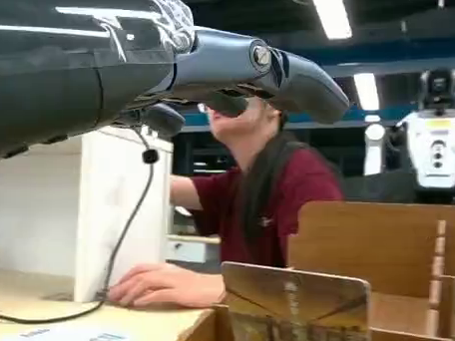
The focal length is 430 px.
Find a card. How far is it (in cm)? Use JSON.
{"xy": [298, 310], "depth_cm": 16.1}
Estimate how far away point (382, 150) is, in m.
2.019
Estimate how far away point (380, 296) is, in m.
0.292
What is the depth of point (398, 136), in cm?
202.1
